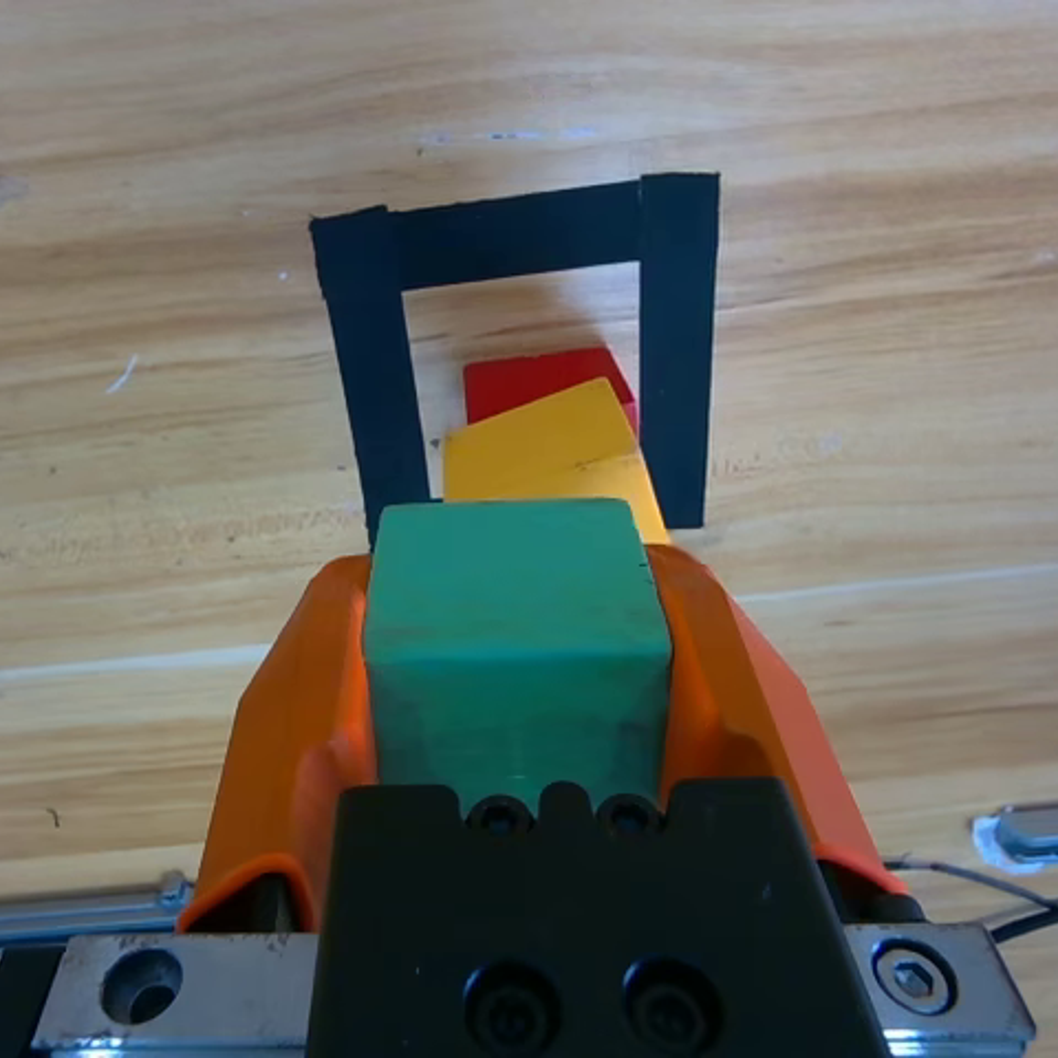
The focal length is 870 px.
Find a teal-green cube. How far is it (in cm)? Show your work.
Location: (514, 622)
Edges: (367, 659), (671, 650)
Size in the image = √((671 − 367)² + (659 − 650)²) = 304 px
Physical size ≈ 3.9 cm
Depth = focal length × physical size ÷ size in the image = 870 × 3.9 ÷ 304 = 11.2 cm
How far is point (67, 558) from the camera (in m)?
0.27
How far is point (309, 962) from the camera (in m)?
0.07
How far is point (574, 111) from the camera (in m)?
0.20
